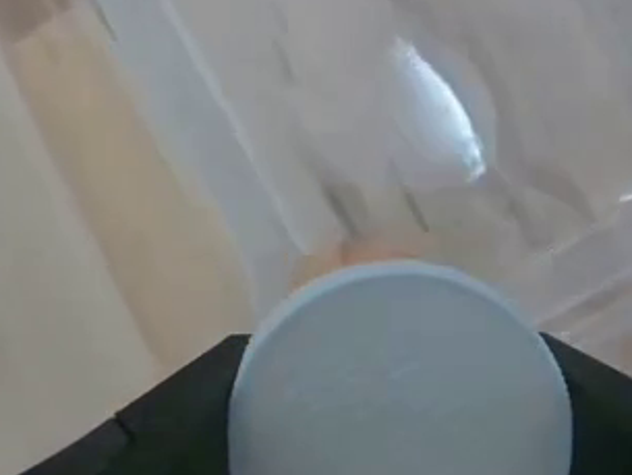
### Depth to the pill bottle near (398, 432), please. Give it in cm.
Estimated at 8.5 centimeters.

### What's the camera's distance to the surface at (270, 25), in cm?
The surface at (270, 25) sits about 22.5 centimeters away.

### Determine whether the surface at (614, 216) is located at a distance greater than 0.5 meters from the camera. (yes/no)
No

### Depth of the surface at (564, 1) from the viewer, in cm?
That's 21.3 centimeters.

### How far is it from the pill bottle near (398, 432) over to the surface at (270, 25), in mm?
Roughly 171 millimeters.

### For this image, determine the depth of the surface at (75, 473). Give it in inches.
I'd estimate 2.4 inches.

